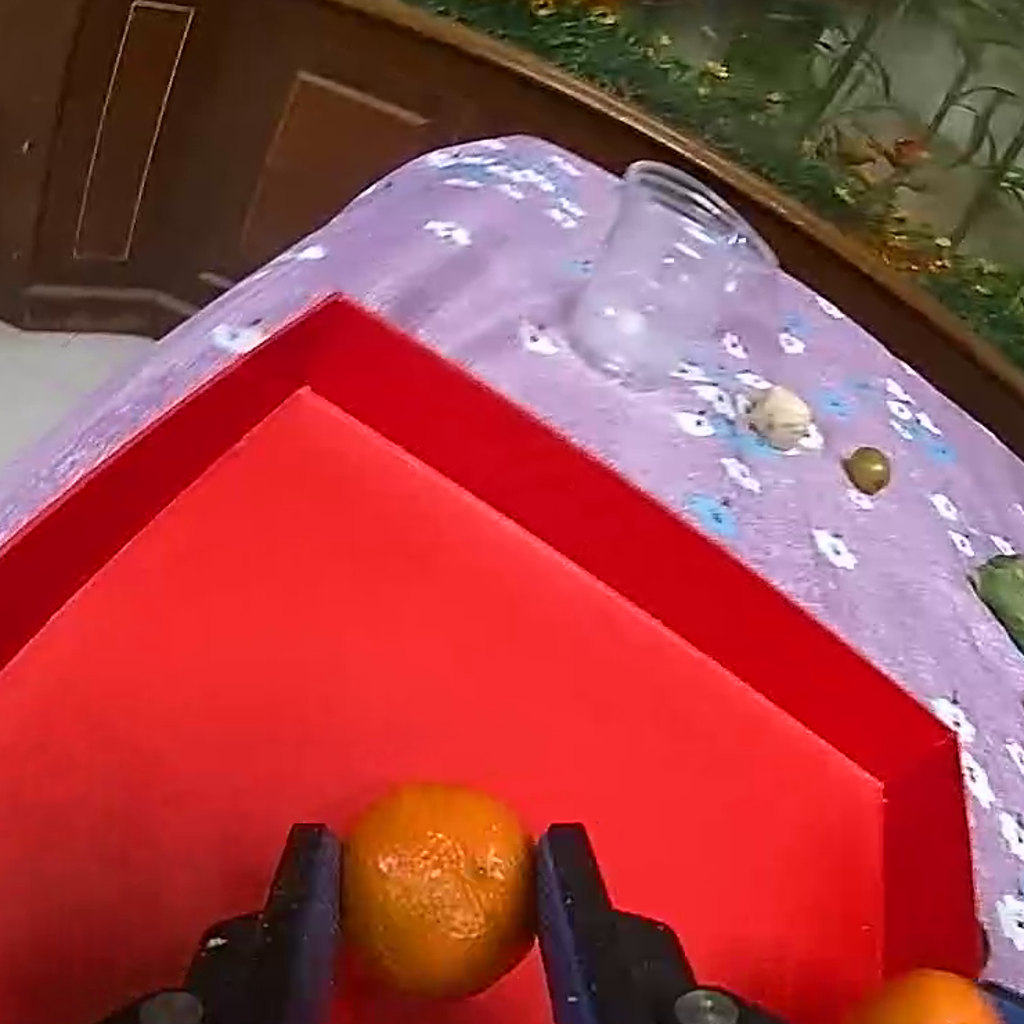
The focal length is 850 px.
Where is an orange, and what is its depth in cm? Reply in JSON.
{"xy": [437, 865], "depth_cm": 12.2}
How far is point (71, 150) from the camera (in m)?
1.146
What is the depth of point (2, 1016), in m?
0.112
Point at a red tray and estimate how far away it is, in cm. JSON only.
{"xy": [345, 577], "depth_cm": 20.5}
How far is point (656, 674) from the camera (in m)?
0.236
